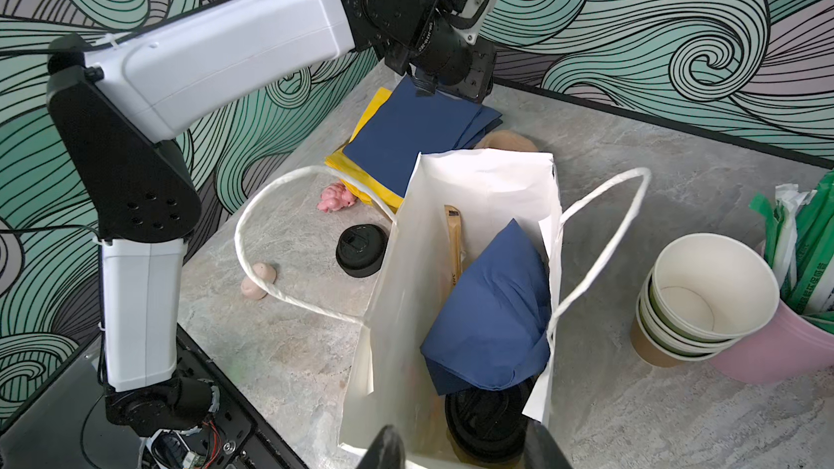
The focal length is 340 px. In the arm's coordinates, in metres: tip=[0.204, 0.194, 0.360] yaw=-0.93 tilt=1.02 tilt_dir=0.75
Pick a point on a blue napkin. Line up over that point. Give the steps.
Blue napkin: pixel (484, 348)
Spot straight below the gripper: (513, 463)
Offset right in the picture ≈ -0.007 m
Offset up in the picture ≈ 0.069 m
Picture right, in the arm's axes = (cos(yaw), sin(yaw)) = (cos(-0.93), sin(-0.93)) = (0.598, -0.802)
Picture up, in the arm's axes = (-sin(yaw), cos(yaw)) = (0.802, 0.598)
Move = offset right · picture right + offset up · picture up = -0.007 · (0.598, -0.802) + 0.069 · (0.802, 0.598) = (0.051, 0.047) m
Goal = tip + move = (0.204, 0.194) + (0.051, 0.047) = (0.255, 0.241) m
Distance to move = √(0.051² + 0.047²) = 0.069 m
Lined up before the move (within 0.02 m)? 0.069 ≥ 0.02, so no
